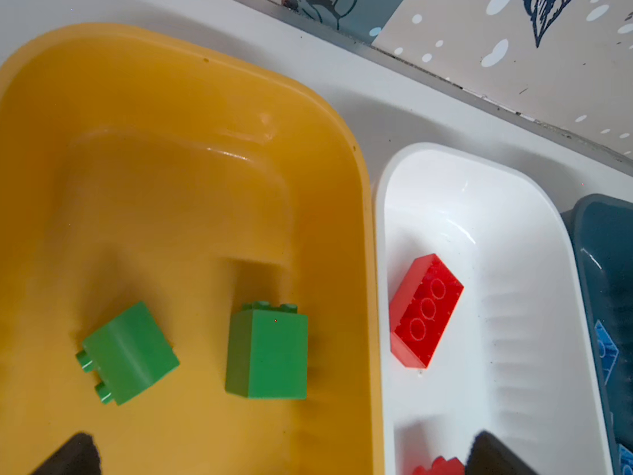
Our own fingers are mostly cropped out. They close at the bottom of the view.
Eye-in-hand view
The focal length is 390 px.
(1) Which is closer to your fingertips, the red lego near <425, 301> or the mustard yellow plastic tub near <165, 179>?
Solution: The mustard yellow plastic tub
(2) I need to know whether the white tub near <508, 377> is less than 0.44 m from the hand's fingertips.
Solution: Yes
(3) What about the green lego near <127, 351>, within 0.21 m of the jaw tips?
Solution: Yes
